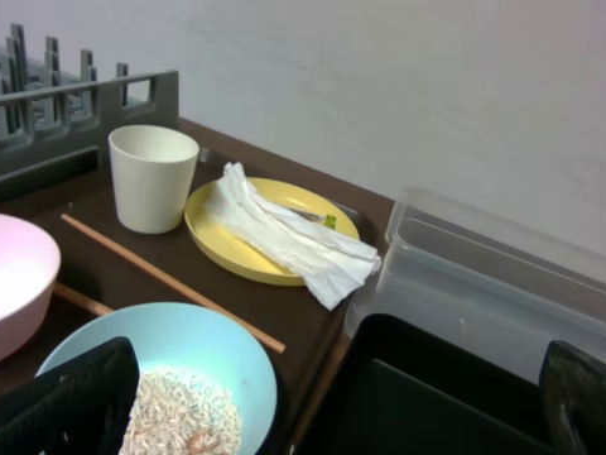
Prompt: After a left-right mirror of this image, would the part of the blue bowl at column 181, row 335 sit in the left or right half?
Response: right

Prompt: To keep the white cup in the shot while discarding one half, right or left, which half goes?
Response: right

